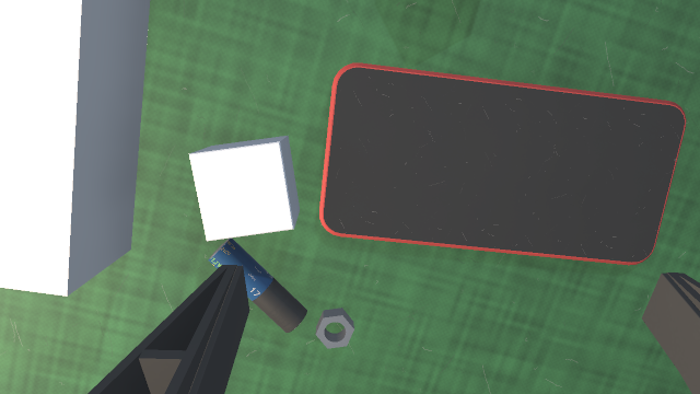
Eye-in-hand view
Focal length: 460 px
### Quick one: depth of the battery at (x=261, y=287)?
20.7cm

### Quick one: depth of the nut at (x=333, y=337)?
22.3cm

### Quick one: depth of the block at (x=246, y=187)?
17.6cm

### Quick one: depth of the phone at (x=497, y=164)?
20.5cm

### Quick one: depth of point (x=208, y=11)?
19.6cm

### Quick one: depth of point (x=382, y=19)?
19.9cm

